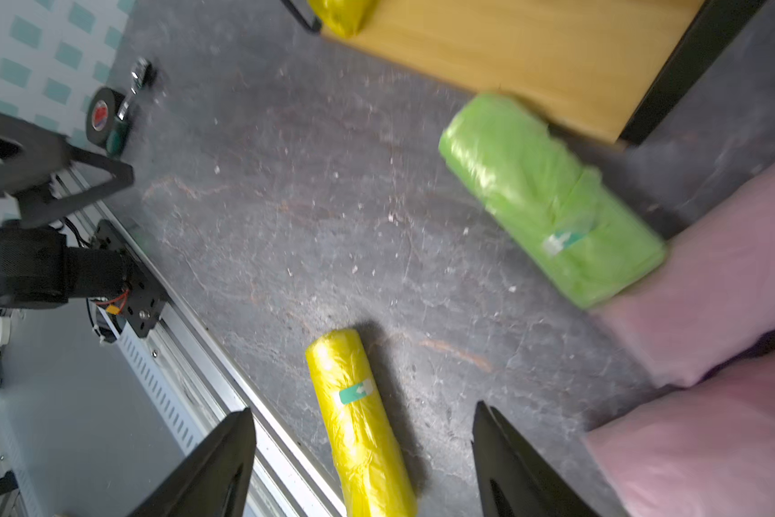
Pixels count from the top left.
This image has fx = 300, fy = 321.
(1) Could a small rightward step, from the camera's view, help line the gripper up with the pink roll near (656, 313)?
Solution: yes
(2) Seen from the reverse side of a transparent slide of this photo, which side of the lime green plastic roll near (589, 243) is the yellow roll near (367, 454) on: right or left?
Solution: right
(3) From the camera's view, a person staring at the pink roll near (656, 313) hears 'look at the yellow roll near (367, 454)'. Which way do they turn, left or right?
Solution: left
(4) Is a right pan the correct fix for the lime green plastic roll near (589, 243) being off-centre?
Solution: yes
